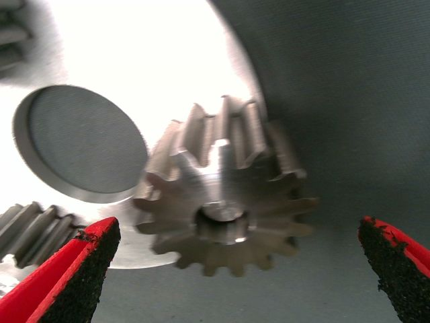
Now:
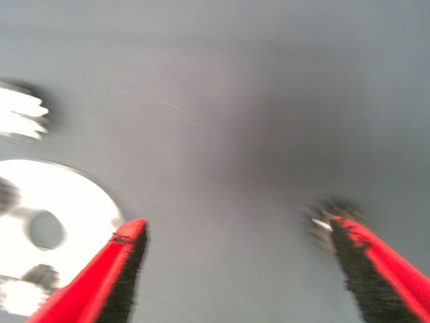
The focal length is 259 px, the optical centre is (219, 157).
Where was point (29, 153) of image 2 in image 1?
out of view
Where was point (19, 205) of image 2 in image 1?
out of view
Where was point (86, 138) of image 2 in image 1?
out of view
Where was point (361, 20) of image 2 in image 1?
out of view
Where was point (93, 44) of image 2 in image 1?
out of view
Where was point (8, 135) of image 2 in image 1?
out of view
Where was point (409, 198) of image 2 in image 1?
out of view
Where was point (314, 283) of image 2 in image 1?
out of view
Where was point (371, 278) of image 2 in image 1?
on the gripper
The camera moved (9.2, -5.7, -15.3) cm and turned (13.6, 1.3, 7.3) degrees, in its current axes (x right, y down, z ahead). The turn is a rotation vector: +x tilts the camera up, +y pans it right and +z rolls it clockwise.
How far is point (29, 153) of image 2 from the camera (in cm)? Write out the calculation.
Same point in image 1: out of view, so can't triangulate
Depth by eye ≈ 21.7 cm
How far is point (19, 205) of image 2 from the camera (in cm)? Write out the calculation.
Same point in image 1: out of view, so can't triangulate
Depth by eye ≈ 22.7 cm
